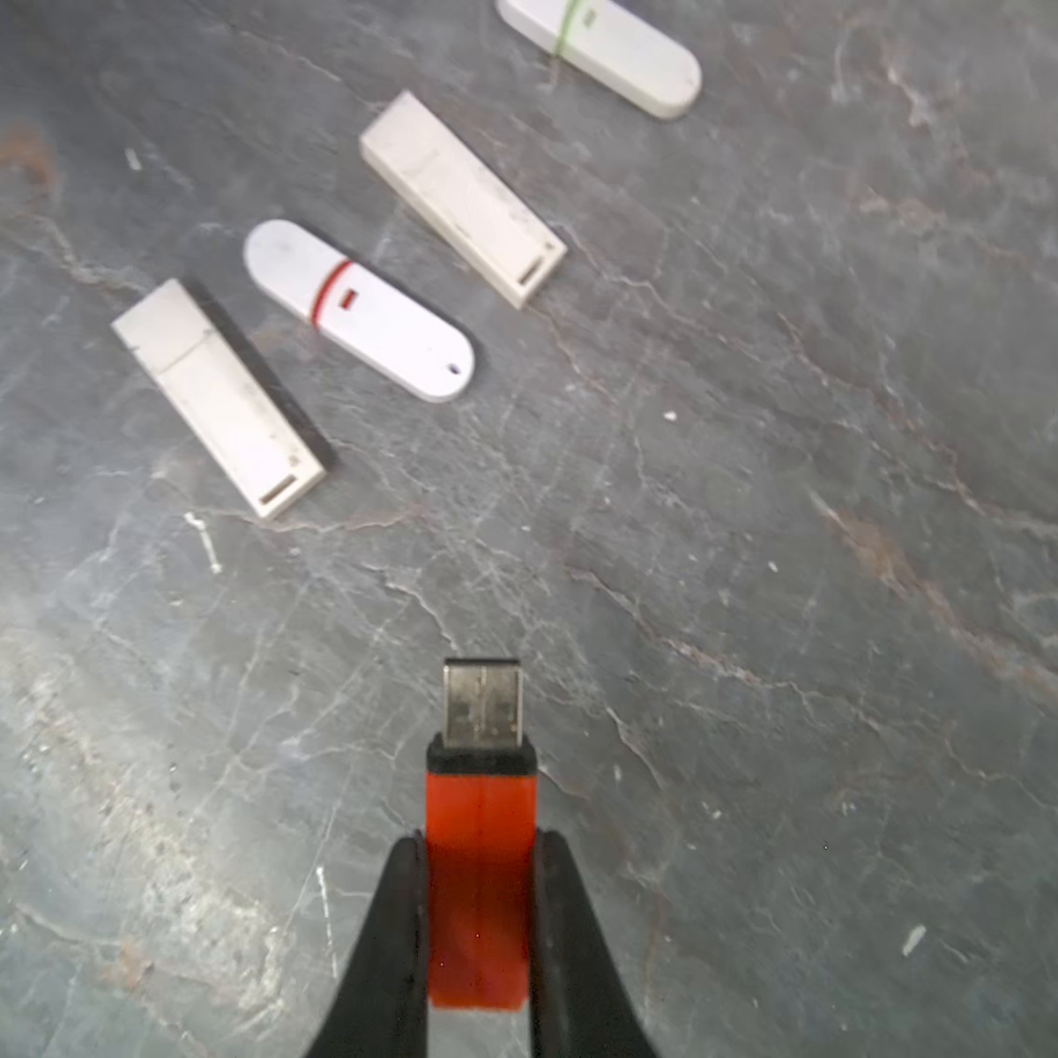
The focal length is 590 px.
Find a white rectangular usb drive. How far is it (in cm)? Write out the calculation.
Pixel: (167, 332)
Edge pixels: (142, 300), (296, 498)
Span in pixels = √((296 - 142)² + (498 - 300)²) = 251 px
Real span ≈ 5.7 cm
Distance from the camera = focal length × real span / span in pixels = 590 × 5.7 / 251 = 13.4 cm
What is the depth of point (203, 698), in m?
0.141
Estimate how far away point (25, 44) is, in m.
0.149
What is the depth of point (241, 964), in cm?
13.7
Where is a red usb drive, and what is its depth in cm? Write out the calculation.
Pixel: (484, 769)
Edge pixels: (425, 833), (534, 835)
Span in pixels = √((534 - 425)² + (835 - 833)²) = 109 px
Real span ≈ 1.6 cm
Distance from the camera = focal length × real span / span in pixels = 590 × 1.6 / 109 = 8.7 cm
